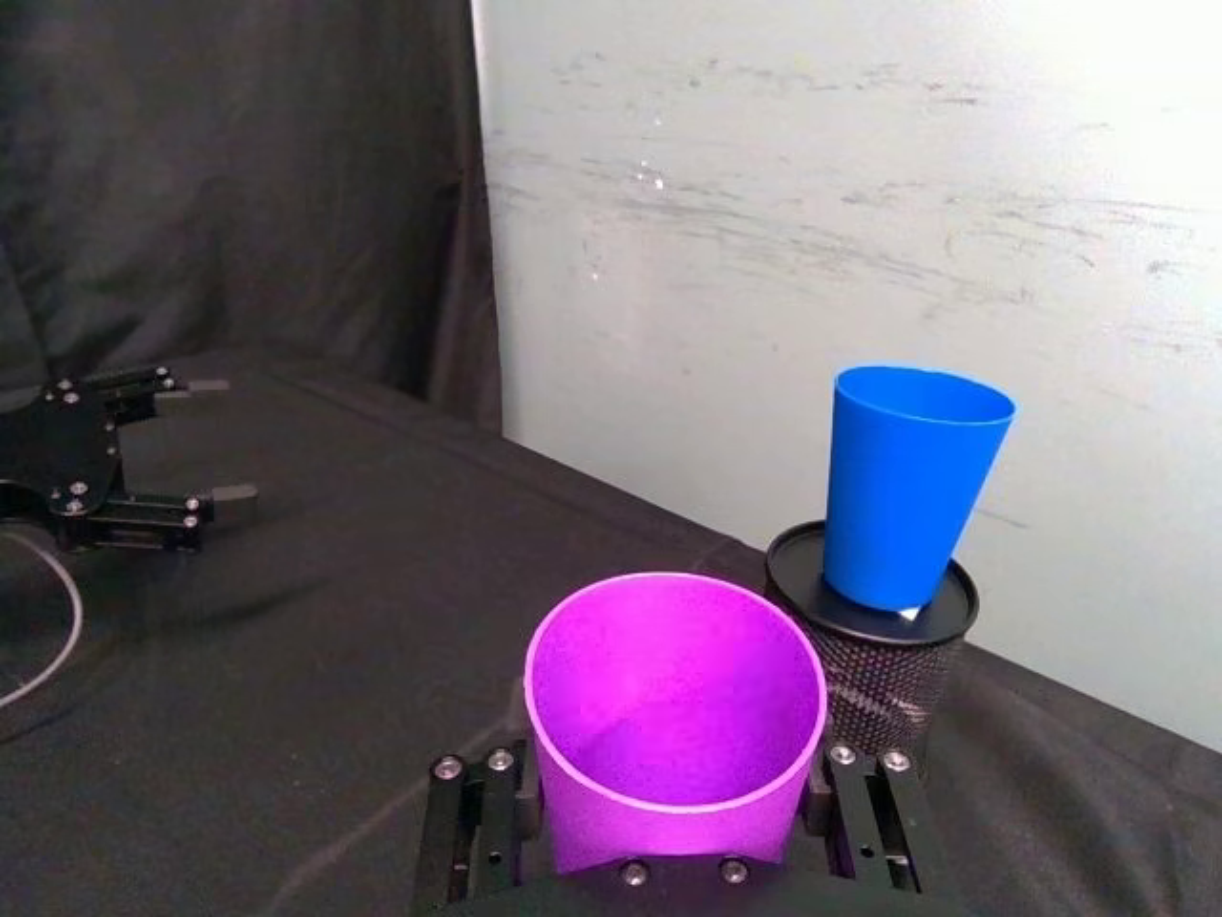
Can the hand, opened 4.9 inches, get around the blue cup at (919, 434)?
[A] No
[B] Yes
[B]
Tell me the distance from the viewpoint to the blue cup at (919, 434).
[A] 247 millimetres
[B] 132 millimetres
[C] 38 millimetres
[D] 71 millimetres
[A]
